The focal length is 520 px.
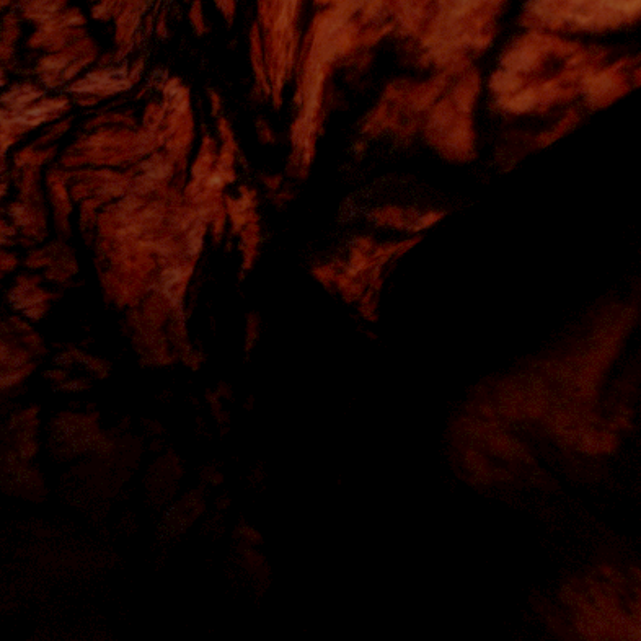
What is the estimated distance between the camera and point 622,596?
15.2ft

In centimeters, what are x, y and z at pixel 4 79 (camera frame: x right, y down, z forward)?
(-367, -288, 664)

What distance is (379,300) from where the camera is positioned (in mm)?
4969

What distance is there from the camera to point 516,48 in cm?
346

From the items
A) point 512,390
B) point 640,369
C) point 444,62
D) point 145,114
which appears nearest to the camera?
point 444,62

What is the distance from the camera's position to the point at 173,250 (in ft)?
18.6

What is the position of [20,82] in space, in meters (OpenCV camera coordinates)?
(-3.47, -2.83, 6.59)

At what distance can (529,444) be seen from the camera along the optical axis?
5254 mm

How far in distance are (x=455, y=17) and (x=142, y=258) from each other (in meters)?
3.87

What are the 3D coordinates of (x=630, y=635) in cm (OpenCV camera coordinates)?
(292, 294, 464)

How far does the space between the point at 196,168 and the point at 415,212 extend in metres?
2.55

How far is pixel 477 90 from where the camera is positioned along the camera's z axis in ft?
12.1

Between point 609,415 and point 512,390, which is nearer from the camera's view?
point 609,415

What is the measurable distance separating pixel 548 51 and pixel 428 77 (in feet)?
2.84

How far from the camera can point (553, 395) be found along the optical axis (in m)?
4.91

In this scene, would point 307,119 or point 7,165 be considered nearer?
point 307,119

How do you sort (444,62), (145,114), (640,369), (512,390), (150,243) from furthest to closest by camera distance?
(145,114) → (150,243) → (512,390) → (640,369) → (444,62)

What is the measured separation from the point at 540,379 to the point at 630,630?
244cm

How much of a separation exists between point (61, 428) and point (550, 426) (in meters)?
4.94

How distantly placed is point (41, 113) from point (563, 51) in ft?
18.9

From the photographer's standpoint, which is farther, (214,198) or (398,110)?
(214,198)

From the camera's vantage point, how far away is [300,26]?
13.3 ft

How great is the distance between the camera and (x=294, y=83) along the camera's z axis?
4.44 meters
